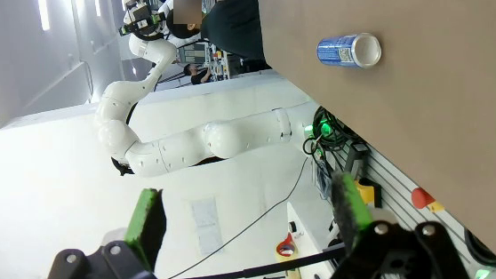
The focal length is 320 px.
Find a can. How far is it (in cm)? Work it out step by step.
Pixel: (359, 50)
Opposite edges: (348, 35), (348, 66)
Apparent size = 66 - 35 = 31 px
Actual size ≈ 4.6 cm
Depth = focal length * actual size / apparent size = 320 * 4.6 / 31 = 47.5 cm
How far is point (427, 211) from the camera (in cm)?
57.6
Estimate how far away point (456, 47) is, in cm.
30.5
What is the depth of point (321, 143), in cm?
95.0
